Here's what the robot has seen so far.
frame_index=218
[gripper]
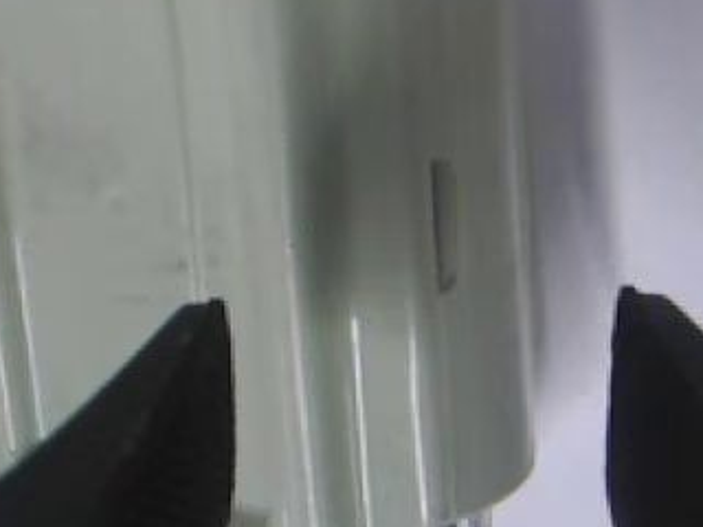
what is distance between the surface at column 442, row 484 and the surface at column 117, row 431 76 mm
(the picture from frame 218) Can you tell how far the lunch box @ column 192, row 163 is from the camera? 159 mm
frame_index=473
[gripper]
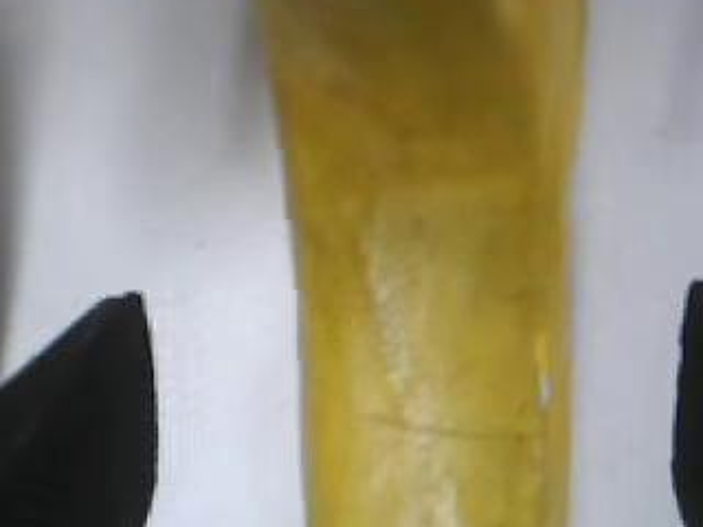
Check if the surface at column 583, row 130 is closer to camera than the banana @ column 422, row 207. no
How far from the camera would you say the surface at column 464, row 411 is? 142 mm
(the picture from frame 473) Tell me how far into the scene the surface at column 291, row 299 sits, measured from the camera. 173 mm
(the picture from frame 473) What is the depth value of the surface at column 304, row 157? 138 mm
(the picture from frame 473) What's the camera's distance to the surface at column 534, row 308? 136 mm
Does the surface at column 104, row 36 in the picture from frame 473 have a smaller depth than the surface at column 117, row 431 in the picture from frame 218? no
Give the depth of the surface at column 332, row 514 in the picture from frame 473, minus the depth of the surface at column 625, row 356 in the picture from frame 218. 45 mm
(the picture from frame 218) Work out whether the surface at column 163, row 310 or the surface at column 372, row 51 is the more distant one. the surface at column 163, row 310
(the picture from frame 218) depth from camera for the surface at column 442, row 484 159 mm
